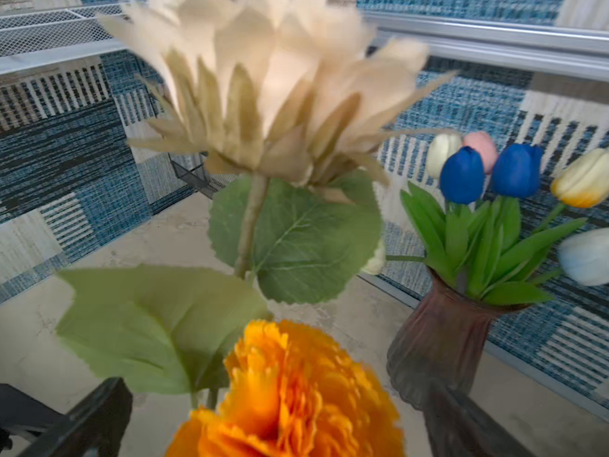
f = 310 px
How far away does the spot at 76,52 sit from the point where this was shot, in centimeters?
47.4 centimeters

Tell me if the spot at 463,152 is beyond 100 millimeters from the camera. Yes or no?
yes

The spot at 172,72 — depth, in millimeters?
75 millimeters

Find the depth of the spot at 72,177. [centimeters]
60.0 centimeters

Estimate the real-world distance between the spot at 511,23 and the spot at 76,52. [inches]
23.7 inches

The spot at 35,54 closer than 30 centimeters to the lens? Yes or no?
no

